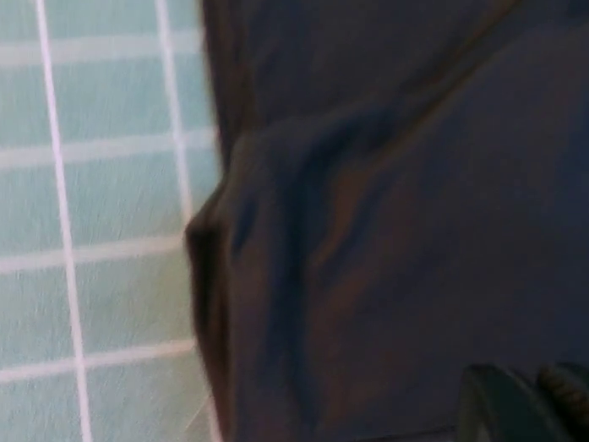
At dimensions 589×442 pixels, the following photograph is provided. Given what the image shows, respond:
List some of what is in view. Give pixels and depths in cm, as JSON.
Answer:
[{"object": "shirt", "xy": [449, 170], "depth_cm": 32.4}]

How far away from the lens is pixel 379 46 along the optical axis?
0.331 meters

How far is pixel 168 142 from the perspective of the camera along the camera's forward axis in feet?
1.005

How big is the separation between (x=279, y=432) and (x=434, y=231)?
0.104 metres

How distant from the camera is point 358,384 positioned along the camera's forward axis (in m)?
0.301

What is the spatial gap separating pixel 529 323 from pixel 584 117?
9.5 cm

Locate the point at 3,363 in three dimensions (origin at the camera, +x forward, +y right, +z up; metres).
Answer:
(0.276, -0.108, -0.053)

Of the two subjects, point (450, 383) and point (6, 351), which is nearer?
point (6, 351)

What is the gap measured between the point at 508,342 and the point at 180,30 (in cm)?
18.6

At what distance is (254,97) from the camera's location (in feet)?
1.031

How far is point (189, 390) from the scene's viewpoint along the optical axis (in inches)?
11.48

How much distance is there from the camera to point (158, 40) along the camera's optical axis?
31.1cm

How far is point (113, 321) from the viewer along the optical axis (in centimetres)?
28.9

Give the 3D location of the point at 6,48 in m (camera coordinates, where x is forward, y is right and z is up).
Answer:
(0.295, -0.114, 0.068)

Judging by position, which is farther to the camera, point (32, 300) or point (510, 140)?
point (510, 140)

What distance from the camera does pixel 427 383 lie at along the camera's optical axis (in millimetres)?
309

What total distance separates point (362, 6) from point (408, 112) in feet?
0.170

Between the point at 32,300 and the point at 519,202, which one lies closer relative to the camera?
the point at 32,300
